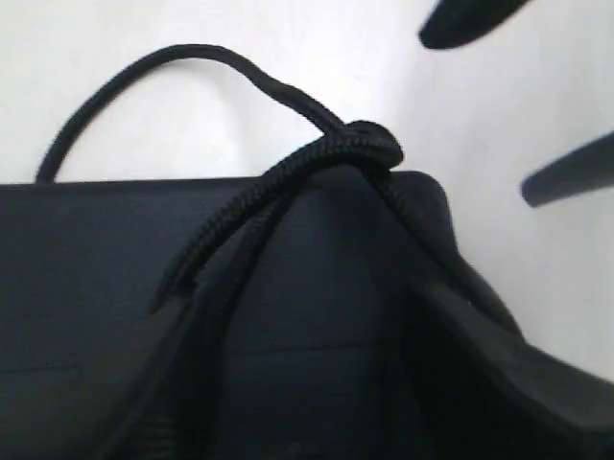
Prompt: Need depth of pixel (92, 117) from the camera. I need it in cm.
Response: 22.7 centimeters

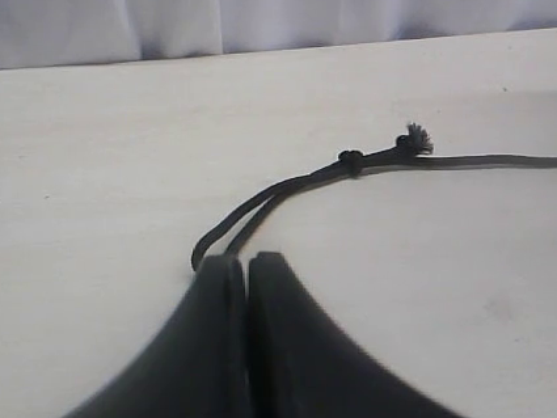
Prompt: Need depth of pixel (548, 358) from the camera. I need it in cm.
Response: 35.5 centimeters

